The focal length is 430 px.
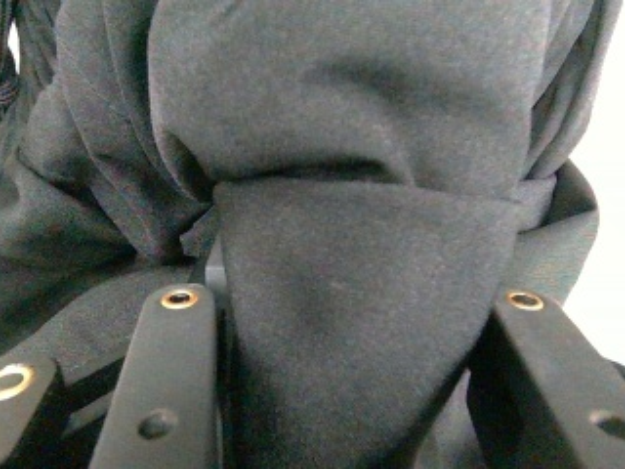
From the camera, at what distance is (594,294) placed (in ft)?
0.950

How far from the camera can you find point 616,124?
226 millimetres

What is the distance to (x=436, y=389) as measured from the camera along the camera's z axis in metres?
0.055

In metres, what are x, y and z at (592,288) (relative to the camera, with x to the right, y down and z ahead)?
(0.188, 0.036, 0.289)

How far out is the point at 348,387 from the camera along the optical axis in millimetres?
53

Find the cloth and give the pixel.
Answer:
(354,294)

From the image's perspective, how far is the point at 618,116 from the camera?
226 mm

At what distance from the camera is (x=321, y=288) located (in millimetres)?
53

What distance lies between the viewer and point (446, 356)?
5.4cm

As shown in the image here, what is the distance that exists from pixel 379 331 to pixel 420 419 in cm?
1.4

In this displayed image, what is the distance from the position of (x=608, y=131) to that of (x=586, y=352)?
220 millimetres

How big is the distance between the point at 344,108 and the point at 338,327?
26 millimetres

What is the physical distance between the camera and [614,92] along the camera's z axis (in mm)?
225

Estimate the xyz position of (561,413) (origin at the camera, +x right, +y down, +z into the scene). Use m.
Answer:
(0.026, 0.019, 0.045)
